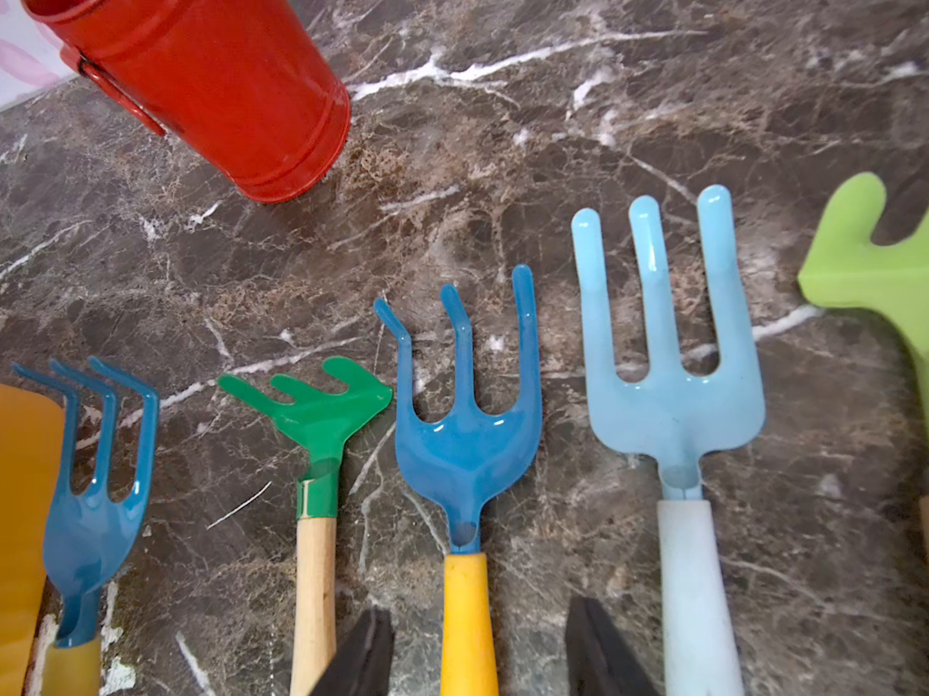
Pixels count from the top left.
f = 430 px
[INFO] tool tip to the blue fork at (465,457): 9.9 centimeters
[INFO] EE-frame delta to the red cup at (216,68): Left 12.3 centimeters, up 12.2 centimeters, forward 17.9 centimeters
